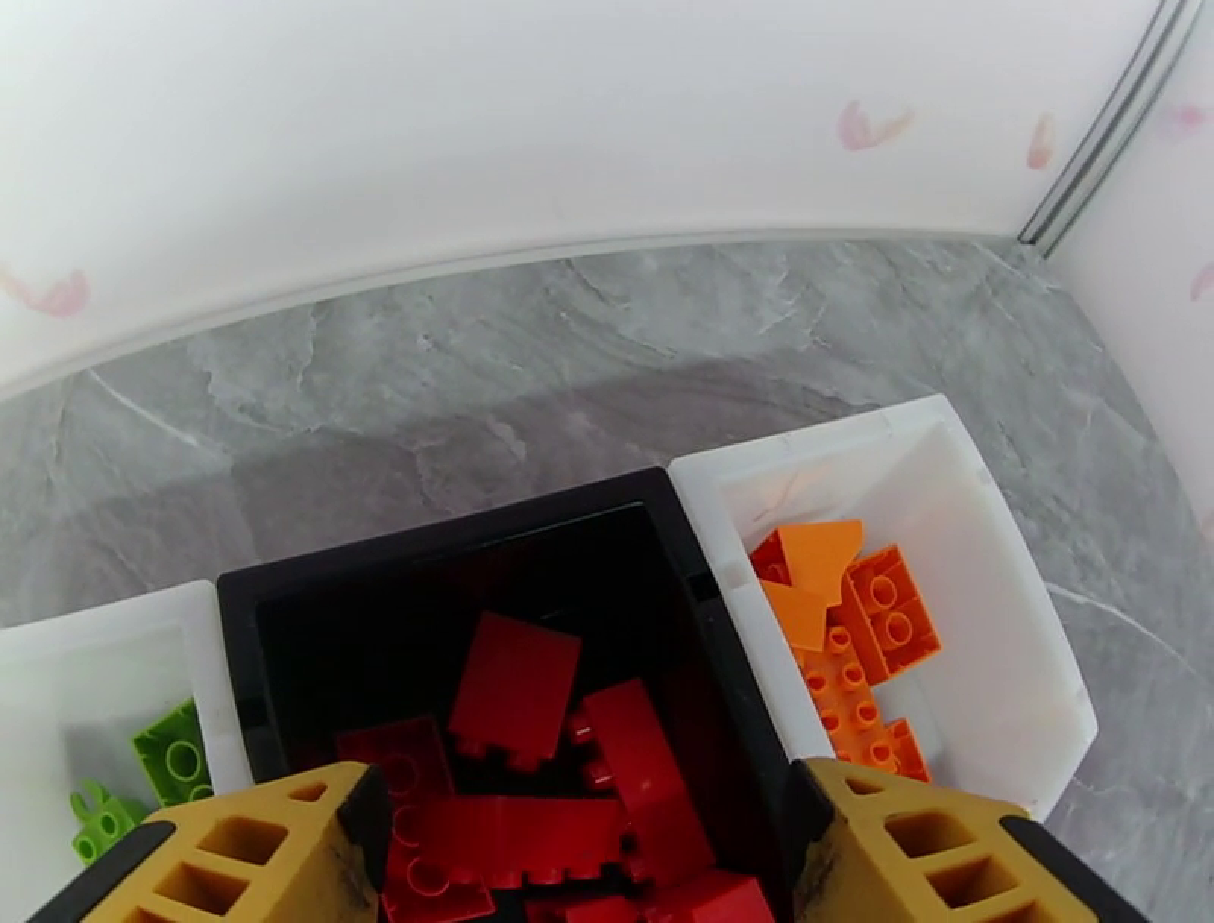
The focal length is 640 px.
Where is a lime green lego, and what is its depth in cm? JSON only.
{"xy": [170, 752], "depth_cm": 15.2}
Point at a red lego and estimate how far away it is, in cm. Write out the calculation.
Pixel: (516, 683)
Edge pixels: (462, 679), (566, 708)
Size in the image = sqrt((566 - 462)^2 + (708 - 679)^2) = 108 px
True size ≈ 3.1 cm
Distance from the camera = focal length * true size / size in the image = 640 * 3.1 / 108 = 18.4 cm
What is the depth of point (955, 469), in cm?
19.8
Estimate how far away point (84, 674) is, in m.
0.130
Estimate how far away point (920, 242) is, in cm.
39.7
